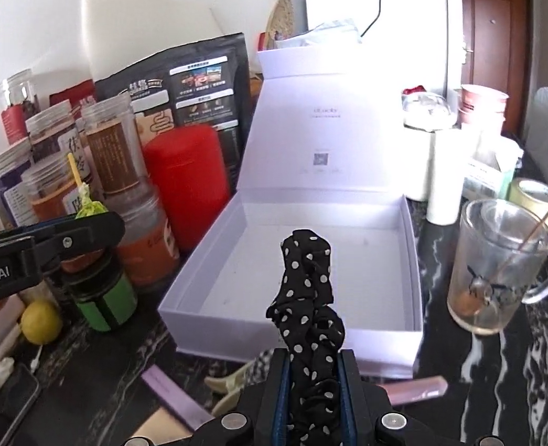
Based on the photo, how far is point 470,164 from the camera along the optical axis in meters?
0.437

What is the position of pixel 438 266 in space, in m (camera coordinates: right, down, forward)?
(0.193, 0.047, 0.344)

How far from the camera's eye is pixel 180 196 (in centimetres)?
38.7

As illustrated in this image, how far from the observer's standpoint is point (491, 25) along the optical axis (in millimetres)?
2506

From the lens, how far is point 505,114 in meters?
2.924

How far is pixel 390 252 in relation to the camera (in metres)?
0.368

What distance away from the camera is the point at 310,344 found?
0.380 feet

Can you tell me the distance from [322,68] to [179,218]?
32.5 centimetres

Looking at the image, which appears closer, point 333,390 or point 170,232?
point 333,390

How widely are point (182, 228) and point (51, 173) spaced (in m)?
0.192

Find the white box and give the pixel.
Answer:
(195,305)

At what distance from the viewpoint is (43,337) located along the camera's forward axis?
30.3 cm

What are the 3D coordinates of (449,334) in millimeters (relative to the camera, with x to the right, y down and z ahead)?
(165, 102, 260)

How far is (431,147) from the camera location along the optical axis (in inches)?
16.12

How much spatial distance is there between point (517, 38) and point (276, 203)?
12.771ft

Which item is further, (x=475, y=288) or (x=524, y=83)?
(x=524, y=83)

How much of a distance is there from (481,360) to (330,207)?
26.2cm

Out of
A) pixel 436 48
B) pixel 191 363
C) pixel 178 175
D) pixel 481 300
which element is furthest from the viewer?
pixel 436 48

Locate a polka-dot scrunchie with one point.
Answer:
[308,314]
